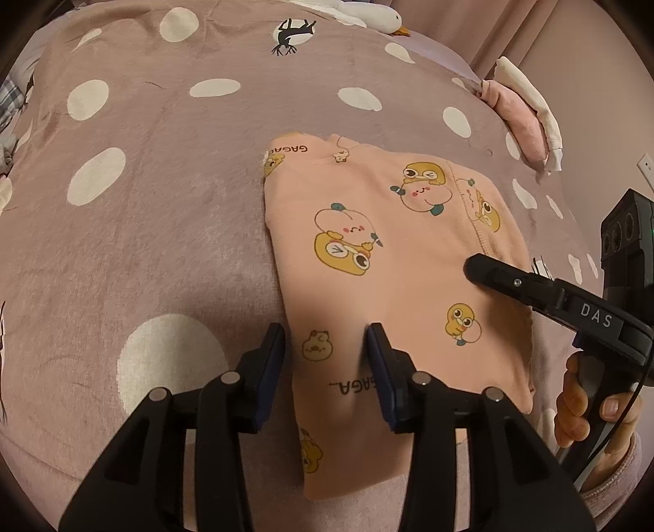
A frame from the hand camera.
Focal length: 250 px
What's the 3D distance the mauve polka-dot blanket at (x=155, y=229) to the surface at (x=232, y=167)? Answer in metres. Just the number.
0.079
What's the 3D distance the surface at (x=168, y=167) to the small peach garment at (x=393, y=261)? Answer in metres. Just the number.
0.186
What's the 3D distance the surface at (x=230, y=219) to the surface at (x=216, y=191)? Answer in metres. Just the number.
0.029
What's the 3D distance the surface at (x=274, y=109) to the surface at (x=398, y=388)? Answer in metres. Just the number.
0.285
